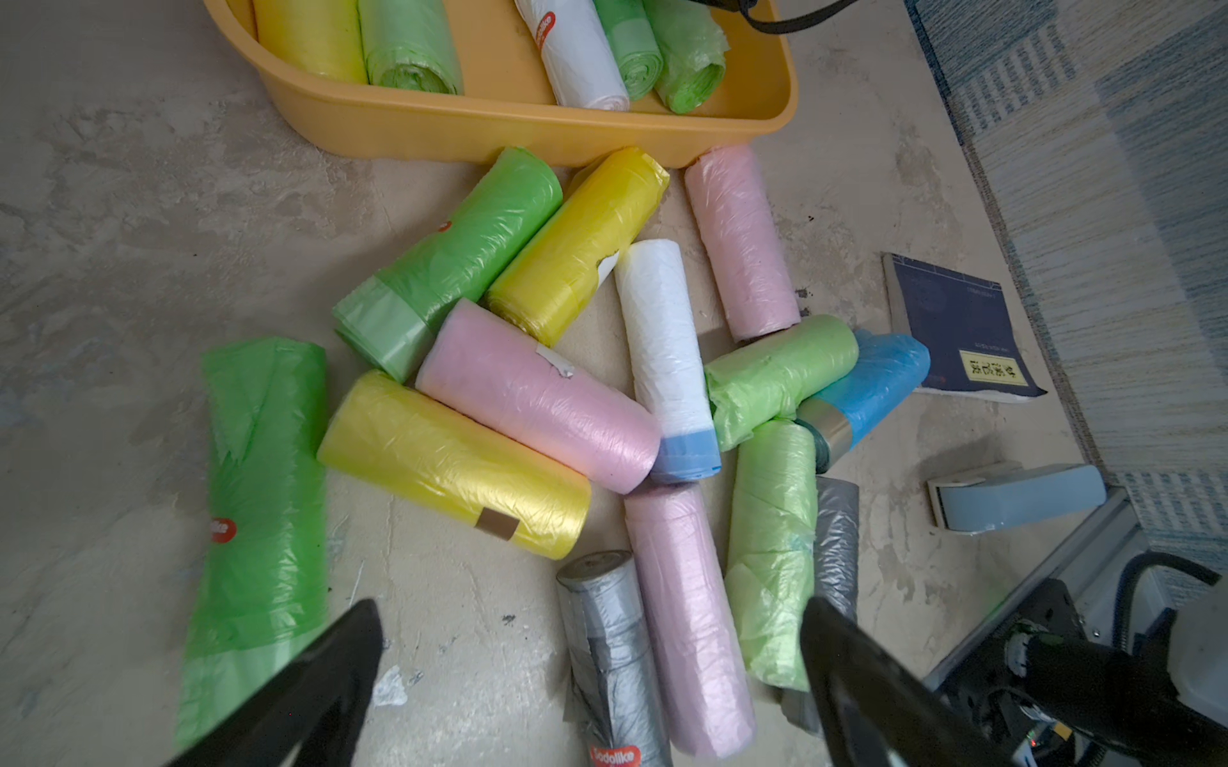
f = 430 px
Operator: Before I do anything, I need to know how wide the pink roll located at (492,374) is. A rough figure will do.
Robot: 2 inches
Operator: Give an estimate of the overall length of the pink roll located at (492,374).
A: 5 inches
B: 3 inches
Robot: A: 5 inches
Operator: How long is the yellow roll located at (398,440) in reality?
A: 18 inches
B: 5 inches
C: 36 inches
D: 10 inches
Robot: B: 5 inches
Operator: Find the real distance, not the image one, between the pink roll located at (492,374) and the yellow roll located at (398,440).
A: 6 inches
B: 3 inches
C: 2 inches
Robot: C: 2 inches
